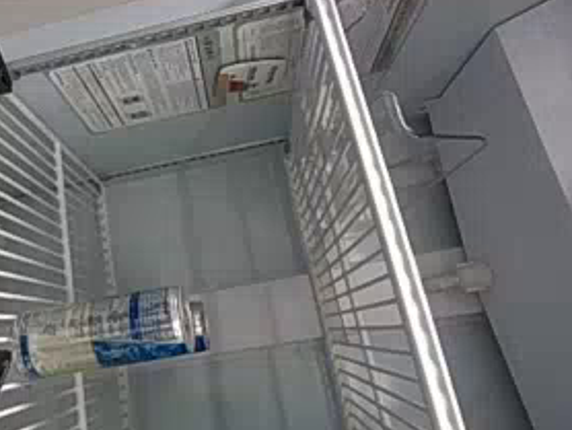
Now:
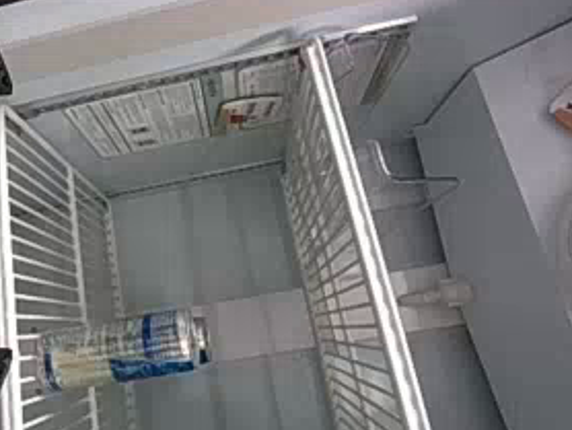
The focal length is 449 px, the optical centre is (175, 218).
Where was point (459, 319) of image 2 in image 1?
[477, 307]
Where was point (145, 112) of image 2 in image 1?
[136, 77]
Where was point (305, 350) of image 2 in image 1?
[311, 341]
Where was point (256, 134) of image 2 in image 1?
[257, 106]
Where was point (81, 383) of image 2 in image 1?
[61, 368]
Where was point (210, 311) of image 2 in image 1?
[208, 297]
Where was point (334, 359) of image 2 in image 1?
[343, 348]
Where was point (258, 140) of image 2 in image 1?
[259, 115]
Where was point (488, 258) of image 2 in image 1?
[511, 237]
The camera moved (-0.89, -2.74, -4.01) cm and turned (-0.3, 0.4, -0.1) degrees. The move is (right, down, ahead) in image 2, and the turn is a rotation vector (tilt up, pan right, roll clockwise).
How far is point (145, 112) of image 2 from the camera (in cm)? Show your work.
Match in image 1: (136, 77)
Lens distortion: small
Without the rotation = (136, 77) rotated by (0.3, -0.4, 0.1) degrees = (133, 74)
Disparity in y = 74 − 112 = -38 px
Pixels from centre = 74 − 218 = -144 px
Depth = (focal length × move down − pixels from centre × move ahead) / disparity = (449 × (-2.74) − (-144) × (-4.01)) / (-38) = (-1230.26 − 577.44) / (-38) = -1807.7 / (-38) = 47.6 cm
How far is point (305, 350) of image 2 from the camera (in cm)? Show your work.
Match in image 1: (311, 341)
Lens distortion: small
Without the rotation = (311, 341) rotated by (0.3, -0.4, 0.1) degrees = (307, 338)
Disparity in y = 338 − 350 = -12 px
Pixels from centre = 338 − 218 = 120 px
Depth = (focal length × move down − pixels from centre × move ahead) / disparity = (449 × (-2.74) − 120 × (-4.01)) / (-12) = (-1230.26 − (-481.2)) / (-12) = -749.06 / (-12) = 62.4 cm
